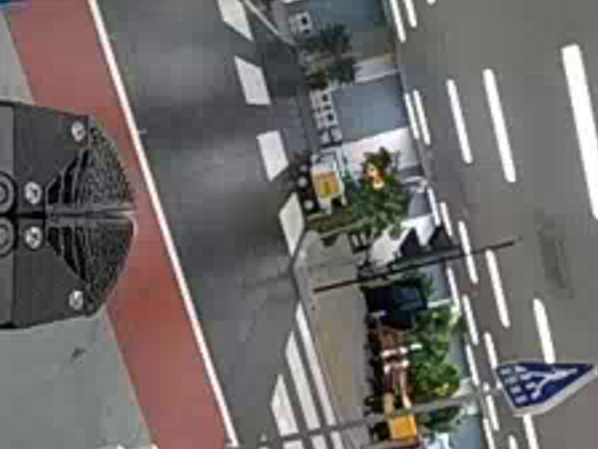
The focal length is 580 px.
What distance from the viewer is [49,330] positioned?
1.948 m

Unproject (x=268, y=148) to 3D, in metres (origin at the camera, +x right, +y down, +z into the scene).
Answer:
(-0.383, -0.973, 7.405)

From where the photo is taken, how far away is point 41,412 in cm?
180.0

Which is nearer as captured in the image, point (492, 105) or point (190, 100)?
point (190, 100)

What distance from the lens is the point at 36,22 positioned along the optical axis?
7.976 feet

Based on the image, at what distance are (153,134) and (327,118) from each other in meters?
8.902

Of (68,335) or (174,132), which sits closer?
(68,335)

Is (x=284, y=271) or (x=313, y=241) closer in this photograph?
(x=284, y=271)

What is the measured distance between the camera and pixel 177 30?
15.139ft

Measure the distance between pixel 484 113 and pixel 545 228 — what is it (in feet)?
6.929

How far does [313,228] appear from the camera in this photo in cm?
902.3

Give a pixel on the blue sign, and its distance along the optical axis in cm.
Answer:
(519, 375), 309.7 cm

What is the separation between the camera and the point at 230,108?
587.1cm

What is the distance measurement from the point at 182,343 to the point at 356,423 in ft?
3.312

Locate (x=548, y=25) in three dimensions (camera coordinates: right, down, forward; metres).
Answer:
(1.887, -1.505, 4.238)

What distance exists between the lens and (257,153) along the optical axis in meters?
6.630

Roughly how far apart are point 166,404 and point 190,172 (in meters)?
1.743

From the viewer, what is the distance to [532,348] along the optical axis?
779.8cm
